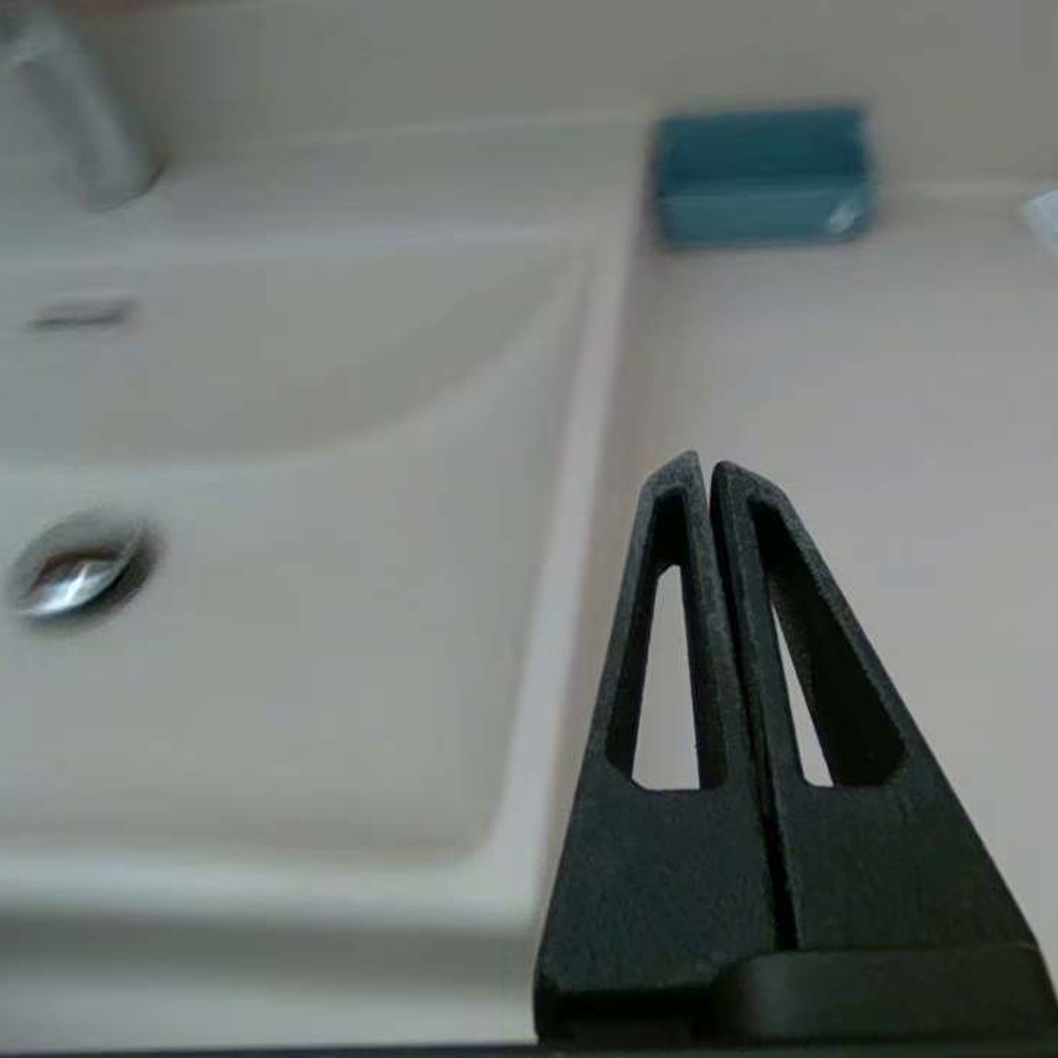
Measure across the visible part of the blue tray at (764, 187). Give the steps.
Real span ≈ 7.1 cm
Opposite edges: (760, 112), (767, 242)
Apparent span = √((767 - 760)² + (242 - 112)²) = 130 px
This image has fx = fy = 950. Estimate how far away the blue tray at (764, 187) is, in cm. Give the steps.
Distance from the camera = focal length · real span / apparent span = 950 · 7.1 / 130 = 51.9 cm
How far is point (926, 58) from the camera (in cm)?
49.5
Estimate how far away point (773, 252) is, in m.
0.55
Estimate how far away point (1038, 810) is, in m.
0.33
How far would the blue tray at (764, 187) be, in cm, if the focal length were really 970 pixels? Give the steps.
Distance from the camera = focal length · real span / apparent span = 970 · 7.1 / 130 = 53.0 cm
